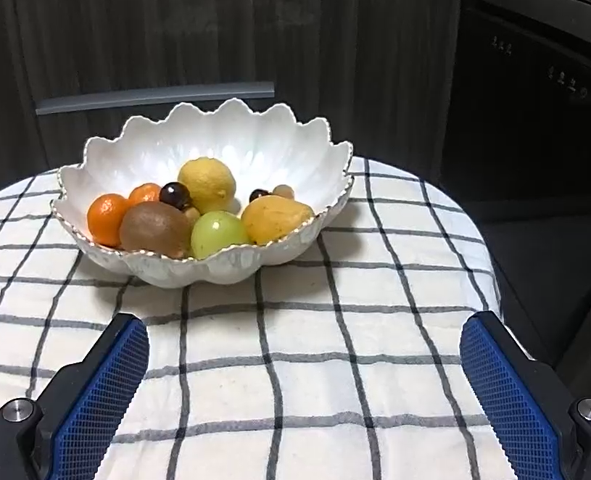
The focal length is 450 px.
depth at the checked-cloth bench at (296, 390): 11.5 inches
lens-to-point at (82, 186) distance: 16.4 inches
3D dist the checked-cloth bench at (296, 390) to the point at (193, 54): 31.9 inches
